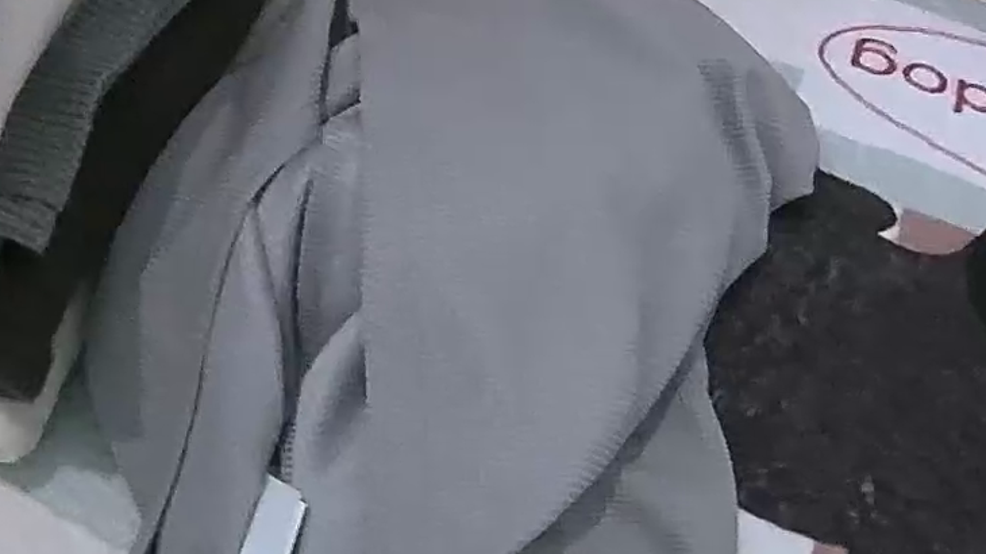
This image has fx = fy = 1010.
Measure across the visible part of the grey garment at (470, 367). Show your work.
Physical span ≈ 21.6 cm
Edge pixels: (98, 302), (712, 410)
Apparent span = √((712 − 98)² + (410 − 302)²) = 623 px
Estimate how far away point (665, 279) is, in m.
0.319
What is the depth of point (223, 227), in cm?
30.7
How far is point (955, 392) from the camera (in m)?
0.360
